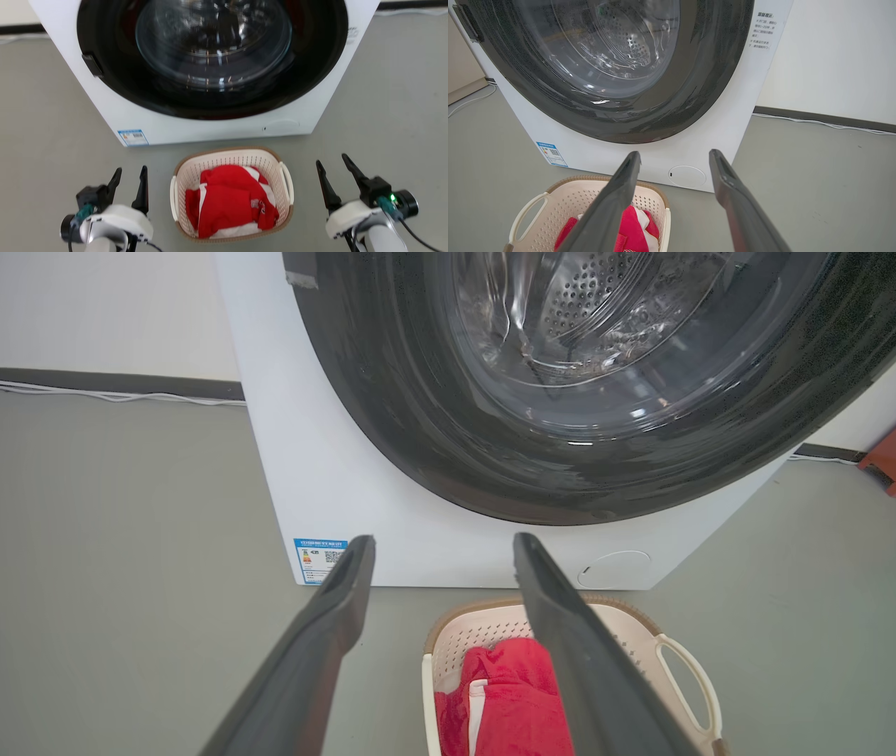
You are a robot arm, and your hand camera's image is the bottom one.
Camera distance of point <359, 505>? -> Looks like 0.412 m.
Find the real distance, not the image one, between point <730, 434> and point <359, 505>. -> Around 0.390 m, point to point.
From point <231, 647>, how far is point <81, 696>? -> Estimated: 0.176 m.
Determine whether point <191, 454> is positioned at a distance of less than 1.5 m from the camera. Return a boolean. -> true
